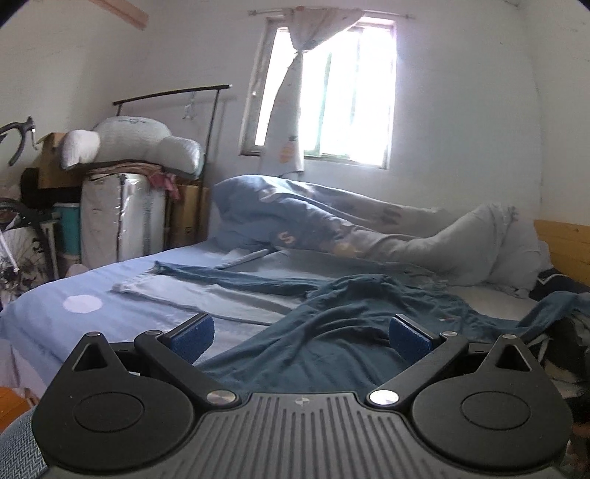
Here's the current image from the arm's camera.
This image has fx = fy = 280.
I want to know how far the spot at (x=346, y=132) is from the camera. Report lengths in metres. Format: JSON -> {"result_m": 1.60}
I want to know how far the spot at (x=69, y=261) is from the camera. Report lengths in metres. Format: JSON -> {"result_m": 1.12}
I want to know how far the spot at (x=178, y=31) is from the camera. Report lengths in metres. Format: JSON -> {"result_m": 1.58}
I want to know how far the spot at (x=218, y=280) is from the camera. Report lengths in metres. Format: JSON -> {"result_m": 0.70}
